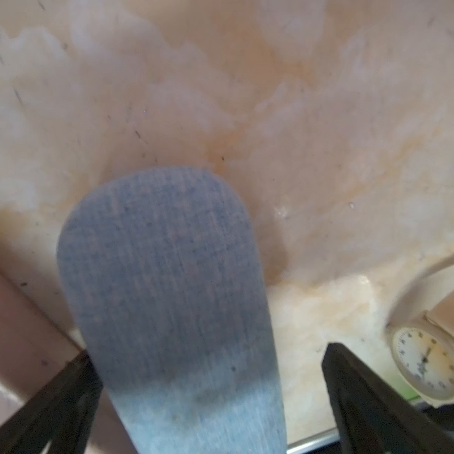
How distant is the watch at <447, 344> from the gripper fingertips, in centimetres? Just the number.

10.2

